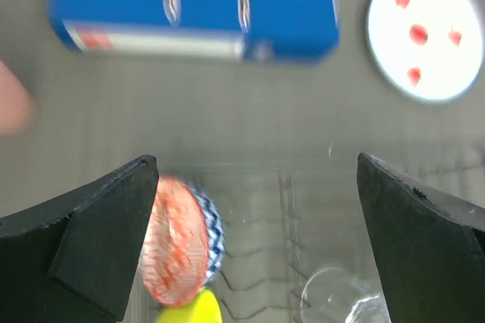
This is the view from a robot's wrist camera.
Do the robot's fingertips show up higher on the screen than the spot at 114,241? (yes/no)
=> yes
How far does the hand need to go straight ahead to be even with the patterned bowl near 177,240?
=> roughly 2.9 cm
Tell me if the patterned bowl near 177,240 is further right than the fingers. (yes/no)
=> no
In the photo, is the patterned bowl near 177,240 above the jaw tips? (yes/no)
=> no
